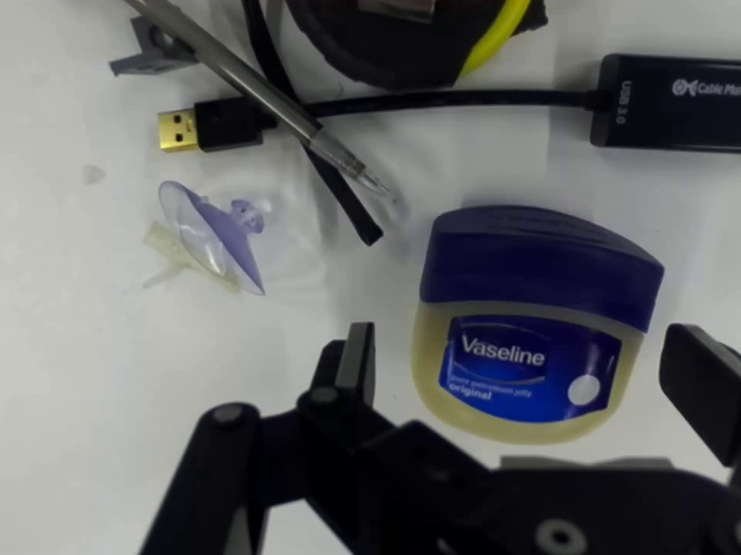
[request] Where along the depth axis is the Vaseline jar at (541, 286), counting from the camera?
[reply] 0.145 m
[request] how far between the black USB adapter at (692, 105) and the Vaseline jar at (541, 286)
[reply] 0.074 m
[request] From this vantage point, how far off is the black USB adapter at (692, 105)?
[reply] 0.158 m
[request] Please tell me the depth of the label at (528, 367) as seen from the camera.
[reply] 0.154 m
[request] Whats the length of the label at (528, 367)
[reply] 0.051 m
